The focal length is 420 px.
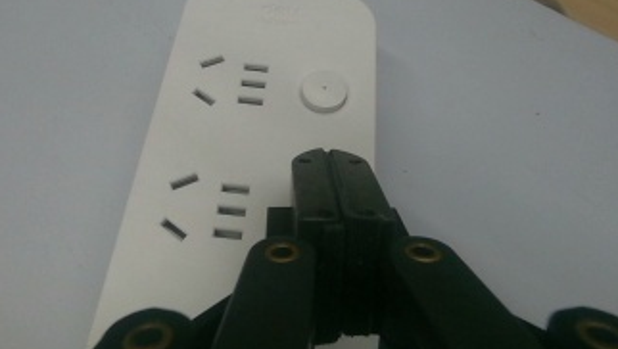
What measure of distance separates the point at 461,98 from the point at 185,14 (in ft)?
0.374

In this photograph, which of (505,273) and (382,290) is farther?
(505,273)

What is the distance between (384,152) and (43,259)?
0.124m

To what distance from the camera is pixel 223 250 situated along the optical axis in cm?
10.7

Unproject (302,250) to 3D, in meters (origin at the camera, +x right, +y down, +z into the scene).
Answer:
(-0.001, 0.012, 0.068)

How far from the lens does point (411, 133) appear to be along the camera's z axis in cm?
16.6

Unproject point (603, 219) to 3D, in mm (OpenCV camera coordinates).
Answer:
(107, 16, 160)

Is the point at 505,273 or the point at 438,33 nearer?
the point at 505,273

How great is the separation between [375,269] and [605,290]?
0.122m

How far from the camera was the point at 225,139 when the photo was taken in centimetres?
12.0

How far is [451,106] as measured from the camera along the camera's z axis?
173 mm

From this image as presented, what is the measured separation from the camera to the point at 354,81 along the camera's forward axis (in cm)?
13.3

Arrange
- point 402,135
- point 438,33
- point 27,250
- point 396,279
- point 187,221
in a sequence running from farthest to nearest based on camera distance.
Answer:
1. point 438,33
2. point 402,135
3. point 27,250
4. point 187,221
5. point 396,279

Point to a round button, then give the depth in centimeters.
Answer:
(325,93), 12.9 centimeters

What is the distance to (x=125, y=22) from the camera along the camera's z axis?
174 mm

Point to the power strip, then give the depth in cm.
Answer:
(238, 150), 11.9 cm

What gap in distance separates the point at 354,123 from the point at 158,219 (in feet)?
0.206

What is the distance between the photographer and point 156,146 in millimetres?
117

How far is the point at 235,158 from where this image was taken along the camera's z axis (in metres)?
0.118
